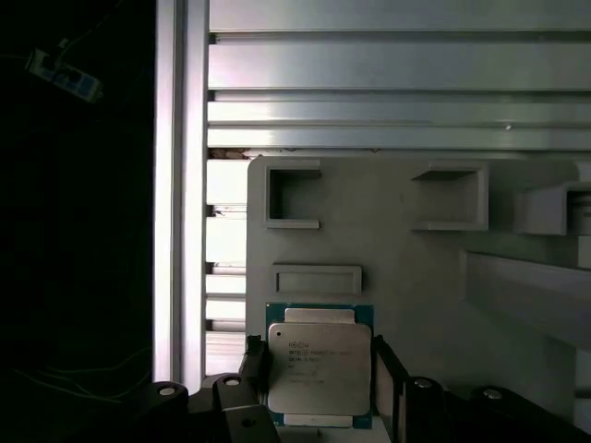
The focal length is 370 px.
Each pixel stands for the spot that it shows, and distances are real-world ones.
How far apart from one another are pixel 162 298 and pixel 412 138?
204 mm

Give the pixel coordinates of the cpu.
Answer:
(319, 351)

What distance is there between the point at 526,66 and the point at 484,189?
0.355 feet

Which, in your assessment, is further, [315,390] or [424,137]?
[424,137]

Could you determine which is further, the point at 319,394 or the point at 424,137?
the point at 424,137

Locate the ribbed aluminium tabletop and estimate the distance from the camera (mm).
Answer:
(369,101), 248 mm

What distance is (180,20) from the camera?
254 mm

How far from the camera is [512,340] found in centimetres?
23.9

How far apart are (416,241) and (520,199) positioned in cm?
7.1

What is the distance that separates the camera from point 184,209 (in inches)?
10.05

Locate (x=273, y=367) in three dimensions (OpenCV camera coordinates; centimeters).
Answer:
(-0.8, 5.7, 15.0)

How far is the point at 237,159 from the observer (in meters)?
0.26

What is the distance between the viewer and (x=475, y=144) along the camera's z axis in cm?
24.5

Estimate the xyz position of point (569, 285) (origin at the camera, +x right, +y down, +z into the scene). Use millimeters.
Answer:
(103, 21, 136)

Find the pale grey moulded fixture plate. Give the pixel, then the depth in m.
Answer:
(416, 276), 0.241 m

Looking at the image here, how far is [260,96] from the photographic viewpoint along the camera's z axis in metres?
0.25

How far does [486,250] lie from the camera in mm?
239

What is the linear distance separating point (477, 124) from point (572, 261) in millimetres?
110

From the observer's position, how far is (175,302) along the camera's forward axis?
256 mm
